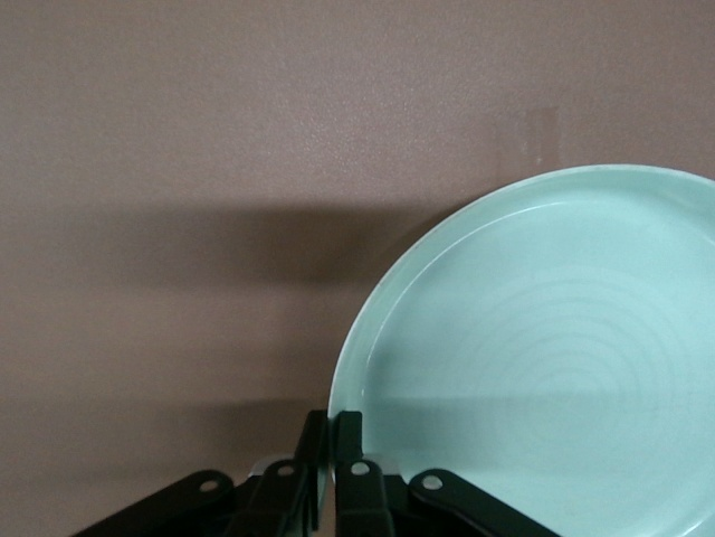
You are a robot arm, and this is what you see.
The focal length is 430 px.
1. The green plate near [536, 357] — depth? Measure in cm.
The depth is 16.9 cm.
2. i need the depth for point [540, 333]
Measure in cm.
16.7 cm or so.
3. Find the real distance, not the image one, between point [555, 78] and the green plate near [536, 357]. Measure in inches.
Close to 4.0 in.
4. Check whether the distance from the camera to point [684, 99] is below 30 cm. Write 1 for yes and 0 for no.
1
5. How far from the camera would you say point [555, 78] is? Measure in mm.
Roughly 148 mm.
